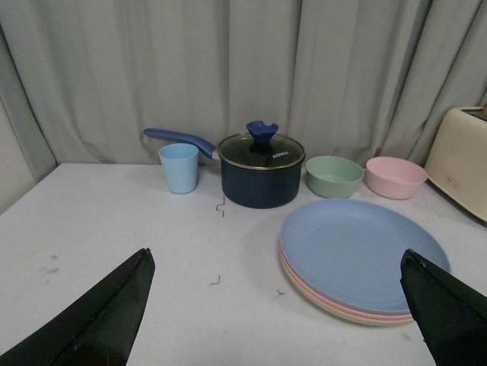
Prompt: you're the gripper. is the blue plate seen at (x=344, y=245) less than 86 centimeters from your fingertips?
Response: yes

